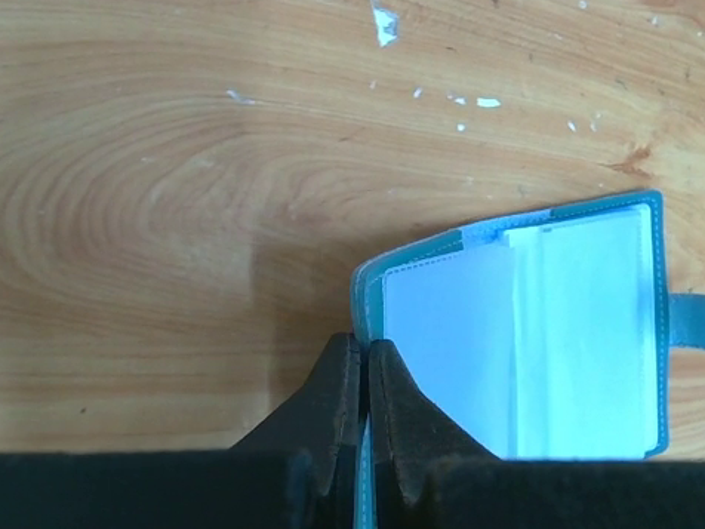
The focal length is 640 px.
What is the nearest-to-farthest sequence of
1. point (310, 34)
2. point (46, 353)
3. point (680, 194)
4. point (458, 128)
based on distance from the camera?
1. point (46, 353)
2. point (310, 34)
3. point (458, 128)
4. point (680, 194)

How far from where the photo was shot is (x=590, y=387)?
218mm

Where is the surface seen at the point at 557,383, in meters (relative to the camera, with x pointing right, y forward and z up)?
(0.068, 0.210, -0.039)

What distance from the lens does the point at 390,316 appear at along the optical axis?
167mm

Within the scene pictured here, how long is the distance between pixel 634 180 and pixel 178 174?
0.548ft

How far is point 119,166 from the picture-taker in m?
0.140

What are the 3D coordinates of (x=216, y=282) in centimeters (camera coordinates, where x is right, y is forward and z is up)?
(-3.2, 15.4, -0.4)

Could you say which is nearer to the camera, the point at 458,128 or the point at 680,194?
the point at 458,128

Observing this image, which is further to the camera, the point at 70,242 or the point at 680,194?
the point at 680,194

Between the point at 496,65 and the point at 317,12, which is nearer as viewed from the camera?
the point at 317,12

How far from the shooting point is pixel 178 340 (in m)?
0.150

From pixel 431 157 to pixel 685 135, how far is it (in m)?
0.126

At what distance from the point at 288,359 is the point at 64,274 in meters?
0.057

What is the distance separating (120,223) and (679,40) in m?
0.214

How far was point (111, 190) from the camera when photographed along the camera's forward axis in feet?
0.460

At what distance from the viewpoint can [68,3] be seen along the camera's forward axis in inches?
5.23

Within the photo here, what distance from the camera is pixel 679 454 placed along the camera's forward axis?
10.42 inches

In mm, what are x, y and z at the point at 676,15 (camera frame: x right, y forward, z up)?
(122, 236, 94)

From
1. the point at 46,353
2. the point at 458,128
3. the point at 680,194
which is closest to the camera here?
the point at 46,353

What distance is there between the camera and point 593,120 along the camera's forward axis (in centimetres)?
21.7

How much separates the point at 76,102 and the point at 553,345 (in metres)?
0.156

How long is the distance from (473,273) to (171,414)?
0.091 m

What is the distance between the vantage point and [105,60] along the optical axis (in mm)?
137
